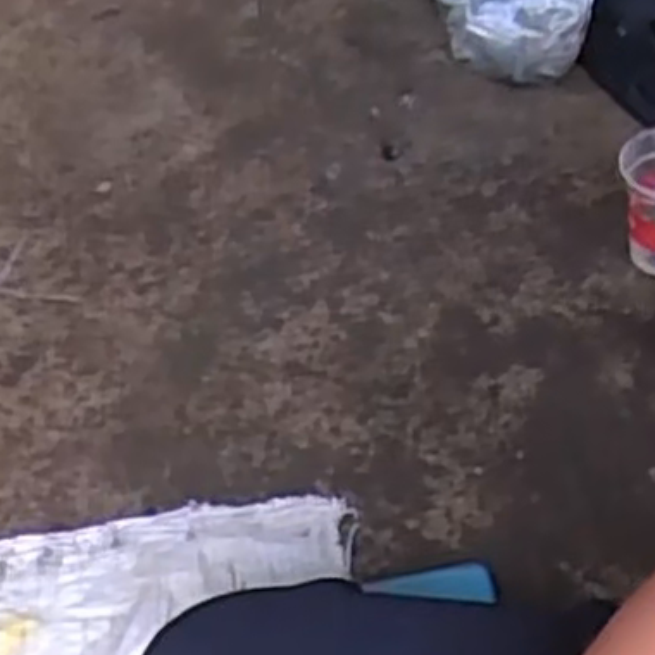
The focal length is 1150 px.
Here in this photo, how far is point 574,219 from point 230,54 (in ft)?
1.561

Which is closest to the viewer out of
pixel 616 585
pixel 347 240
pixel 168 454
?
pixel 616 585

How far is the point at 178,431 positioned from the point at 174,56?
1.785 feet

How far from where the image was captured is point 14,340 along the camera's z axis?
102.6 cm

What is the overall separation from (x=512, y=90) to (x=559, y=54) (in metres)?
0.066

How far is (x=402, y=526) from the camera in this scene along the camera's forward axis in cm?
86.1

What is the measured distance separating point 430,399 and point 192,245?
28.7cm

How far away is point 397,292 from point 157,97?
0.395 m

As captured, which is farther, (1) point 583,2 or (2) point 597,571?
(1) point 583,2

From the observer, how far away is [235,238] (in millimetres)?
1079

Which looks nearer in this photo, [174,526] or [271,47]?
[174,526]

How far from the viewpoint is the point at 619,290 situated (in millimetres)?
1008

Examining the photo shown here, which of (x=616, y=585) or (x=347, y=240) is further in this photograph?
(x=347, y=240)

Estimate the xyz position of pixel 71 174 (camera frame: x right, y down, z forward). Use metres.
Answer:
(-0.251, -0.151, 1.154)

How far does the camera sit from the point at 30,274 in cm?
107.5

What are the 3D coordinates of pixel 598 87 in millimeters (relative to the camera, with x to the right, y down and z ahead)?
(297, -264, 1234)

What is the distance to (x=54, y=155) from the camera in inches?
46.63

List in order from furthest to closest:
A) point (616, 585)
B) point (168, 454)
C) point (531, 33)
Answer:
1. point (531, 33)
2. point (168, 454)
3. point (616, 585)

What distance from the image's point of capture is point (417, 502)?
0.873m

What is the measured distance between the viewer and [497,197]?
1.100 m

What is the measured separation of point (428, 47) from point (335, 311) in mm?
424

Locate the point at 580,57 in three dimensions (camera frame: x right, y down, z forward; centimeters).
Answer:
(27.7, -29.7, 123.8)

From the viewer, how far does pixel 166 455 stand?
912 millimetres
